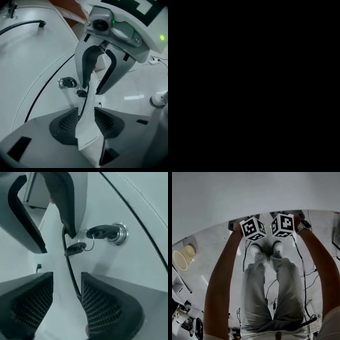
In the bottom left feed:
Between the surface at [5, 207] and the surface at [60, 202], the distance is six centimetres.
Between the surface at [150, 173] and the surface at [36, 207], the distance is sixty-five centimetres.
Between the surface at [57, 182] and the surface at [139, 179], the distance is nine centimetres.
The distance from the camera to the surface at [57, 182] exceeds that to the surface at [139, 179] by two centimetres.
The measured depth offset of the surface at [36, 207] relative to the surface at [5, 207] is forty-eight centimetres.
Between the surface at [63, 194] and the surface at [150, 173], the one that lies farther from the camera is the surface at [63, 194].
